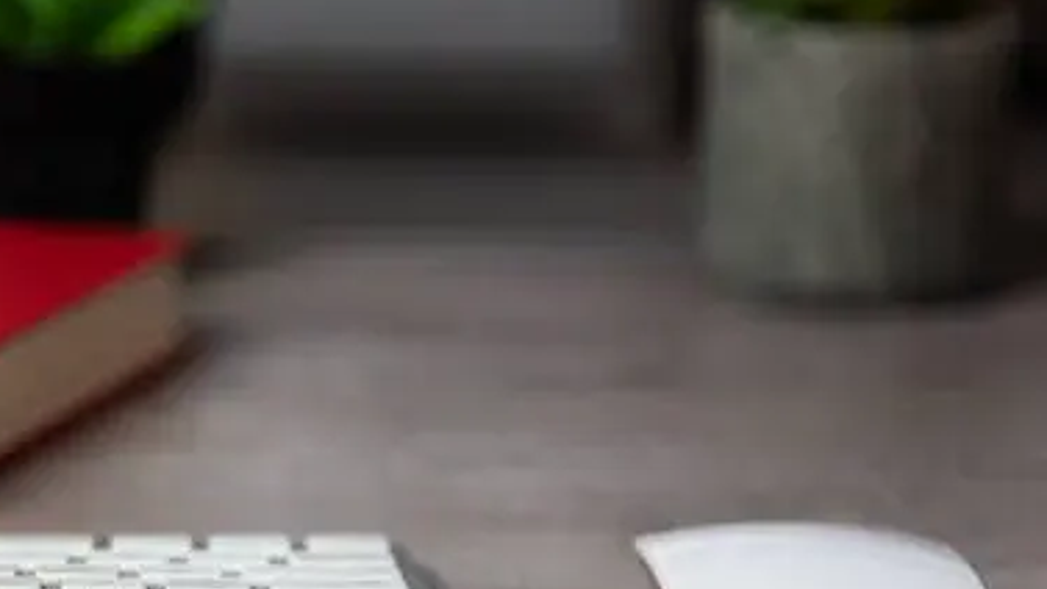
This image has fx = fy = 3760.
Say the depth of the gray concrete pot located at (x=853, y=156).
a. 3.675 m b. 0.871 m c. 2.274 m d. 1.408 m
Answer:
b.
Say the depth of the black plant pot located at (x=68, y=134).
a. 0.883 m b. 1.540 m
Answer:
a.
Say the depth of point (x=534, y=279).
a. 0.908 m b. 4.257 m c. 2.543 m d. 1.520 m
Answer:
a.
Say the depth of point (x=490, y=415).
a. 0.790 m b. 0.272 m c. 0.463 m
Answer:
a.
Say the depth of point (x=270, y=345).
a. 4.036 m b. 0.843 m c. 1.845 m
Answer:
b.
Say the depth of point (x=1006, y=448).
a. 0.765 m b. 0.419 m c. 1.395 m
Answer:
a.
